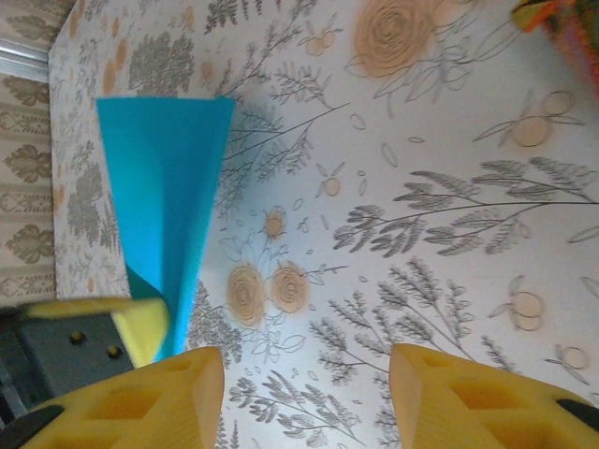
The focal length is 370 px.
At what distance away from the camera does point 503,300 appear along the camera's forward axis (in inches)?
5.20

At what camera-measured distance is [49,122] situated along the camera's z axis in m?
0.668

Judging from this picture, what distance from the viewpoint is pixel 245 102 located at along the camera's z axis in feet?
0.774

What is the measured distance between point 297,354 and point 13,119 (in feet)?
2.312

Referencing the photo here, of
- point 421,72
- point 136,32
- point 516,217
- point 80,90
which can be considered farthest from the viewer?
point 80,90

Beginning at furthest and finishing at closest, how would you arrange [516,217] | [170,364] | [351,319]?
[351,319], [516,217], [170,364]

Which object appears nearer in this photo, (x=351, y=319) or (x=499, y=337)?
(x=499, y=337)

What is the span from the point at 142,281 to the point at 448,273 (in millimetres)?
153

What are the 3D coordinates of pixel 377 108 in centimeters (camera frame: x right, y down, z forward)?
(3.5, -5.3, 16.8)

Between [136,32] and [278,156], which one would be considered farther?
[136,32]

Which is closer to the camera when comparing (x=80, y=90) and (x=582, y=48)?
(x=582, y=48)

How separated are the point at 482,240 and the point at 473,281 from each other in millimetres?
16

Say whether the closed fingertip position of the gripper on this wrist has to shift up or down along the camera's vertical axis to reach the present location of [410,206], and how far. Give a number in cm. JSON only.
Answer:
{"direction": "up", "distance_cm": 4.3}

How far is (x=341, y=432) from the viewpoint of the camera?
184 millimetres

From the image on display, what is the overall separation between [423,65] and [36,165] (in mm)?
723

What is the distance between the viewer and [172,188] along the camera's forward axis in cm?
18.6

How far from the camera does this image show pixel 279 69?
0.703 feet

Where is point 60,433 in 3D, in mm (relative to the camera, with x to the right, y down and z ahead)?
(-37, 32, 56)

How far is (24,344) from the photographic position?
146 mm

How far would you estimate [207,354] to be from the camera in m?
0.084

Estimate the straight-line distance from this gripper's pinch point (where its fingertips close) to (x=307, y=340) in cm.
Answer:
11.1

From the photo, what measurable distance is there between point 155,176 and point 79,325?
77 millimetres

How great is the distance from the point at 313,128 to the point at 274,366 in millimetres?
140

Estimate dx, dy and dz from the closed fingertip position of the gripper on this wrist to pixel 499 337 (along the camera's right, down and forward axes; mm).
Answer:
(71, 6, 40)

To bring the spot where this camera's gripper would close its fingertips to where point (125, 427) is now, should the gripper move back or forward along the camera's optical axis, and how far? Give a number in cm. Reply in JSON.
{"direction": "back", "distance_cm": 3.6}

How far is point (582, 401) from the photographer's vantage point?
0.204 ft

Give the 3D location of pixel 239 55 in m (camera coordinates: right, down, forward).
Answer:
(-0.042, -0.112, 0.241)
